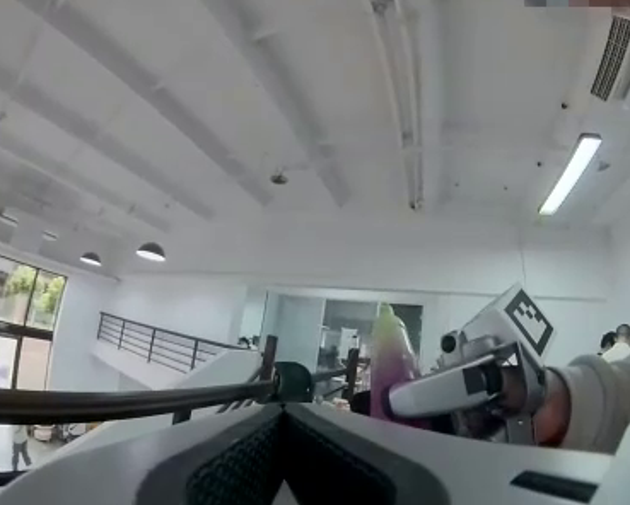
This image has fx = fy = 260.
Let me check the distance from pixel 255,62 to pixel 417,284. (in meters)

~3.092 meters.

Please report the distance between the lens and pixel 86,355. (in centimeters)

~489.4 centimeters.

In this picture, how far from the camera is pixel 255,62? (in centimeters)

~194.9 centimeters.

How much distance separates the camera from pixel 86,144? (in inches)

~107.9 inches.

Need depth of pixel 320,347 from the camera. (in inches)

~196.5 inches.

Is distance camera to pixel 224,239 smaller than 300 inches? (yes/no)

Yes.

